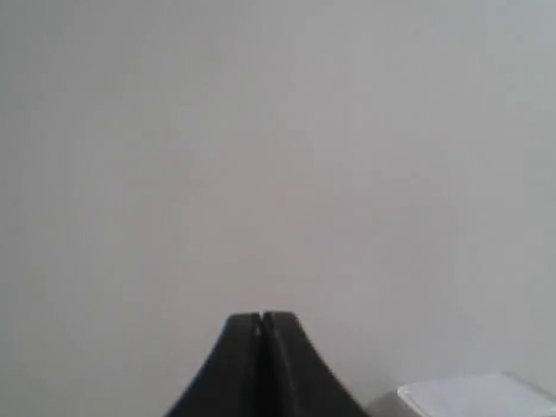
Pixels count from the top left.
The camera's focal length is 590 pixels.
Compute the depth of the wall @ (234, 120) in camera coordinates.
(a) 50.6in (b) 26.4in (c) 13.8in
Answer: b
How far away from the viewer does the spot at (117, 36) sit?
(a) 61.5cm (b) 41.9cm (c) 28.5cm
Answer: a
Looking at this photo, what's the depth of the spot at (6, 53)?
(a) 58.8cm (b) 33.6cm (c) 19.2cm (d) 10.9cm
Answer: a
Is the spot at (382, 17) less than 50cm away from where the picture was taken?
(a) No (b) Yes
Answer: a
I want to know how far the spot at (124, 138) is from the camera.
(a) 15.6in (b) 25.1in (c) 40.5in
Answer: b
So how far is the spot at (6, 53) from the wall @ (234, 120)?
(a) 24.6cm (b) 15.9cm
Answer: a
